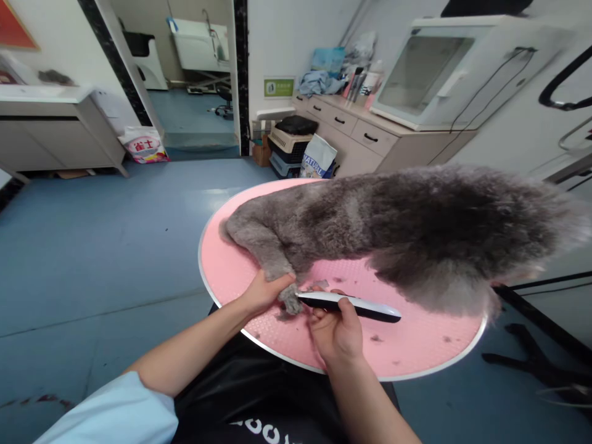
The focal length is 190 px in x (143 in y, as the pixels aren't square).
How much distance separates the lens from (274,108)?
1988 mm

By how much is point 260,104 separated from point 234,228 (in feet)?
7.04

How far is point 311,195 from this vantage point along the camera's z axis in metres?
0.32

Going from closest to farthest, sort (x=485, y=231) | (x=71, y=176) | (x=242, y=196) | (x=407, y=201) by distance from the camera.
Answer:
(x=485, y=231)
(x=407, y=201)
(x=242, y=196)
(x=71, y=176)

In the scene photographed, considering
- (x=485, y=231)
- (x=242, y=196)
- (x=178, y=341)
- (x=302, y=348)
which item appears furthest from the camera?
(x=242, y=196)

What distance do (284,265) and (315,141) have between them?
158.3 cm

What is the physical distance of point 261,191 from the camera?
0.60 meters

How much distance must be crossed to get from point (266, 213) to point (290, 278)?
0.16m

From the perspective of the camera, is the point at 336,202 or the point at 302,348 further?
the point at 302,348

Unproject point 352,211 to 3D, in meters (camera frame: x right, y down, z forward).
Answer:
(0.074, -0.019, 0.268)

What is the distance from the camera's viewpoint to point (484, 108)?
3.686 feet

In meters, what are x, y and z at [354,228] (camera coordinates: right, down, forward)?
(0.076, 0.011, 0.266)

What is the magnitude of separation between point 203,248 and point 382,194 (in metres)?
0.41

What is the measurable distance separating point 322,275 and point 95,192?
2.32 metres

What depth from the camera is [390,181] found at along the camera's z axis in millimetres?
243

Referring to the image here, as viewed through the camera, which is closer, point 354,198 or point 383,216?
point 383,216

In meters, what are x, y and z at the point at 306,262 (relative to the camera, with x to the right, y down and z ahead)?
(0.017, 0.096, 0.343)

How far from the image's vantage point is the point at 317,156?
5.301 feet

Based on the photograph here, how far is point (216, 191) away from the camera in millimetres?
1947

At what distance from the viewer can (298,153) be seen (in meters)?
1.81

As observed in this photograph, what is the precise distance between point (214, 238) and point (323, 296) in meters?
0.31

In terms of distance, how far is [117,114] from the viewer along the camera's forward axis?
1579 mm
